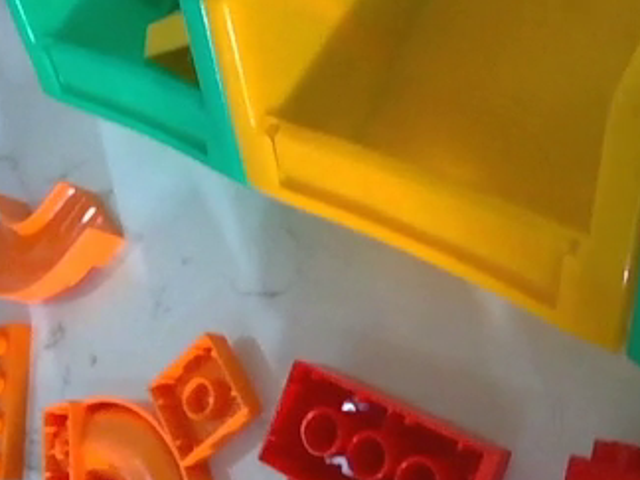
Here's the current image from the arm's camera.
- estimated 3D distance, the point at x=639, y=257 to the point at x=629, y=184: 18 mm
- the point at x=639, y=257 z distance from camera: 156 mm
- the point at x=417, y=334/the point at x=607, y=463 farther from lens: the point at x=417, y=334
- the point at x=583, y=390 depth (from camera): 206 mm
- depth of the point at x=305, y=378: 229 mm
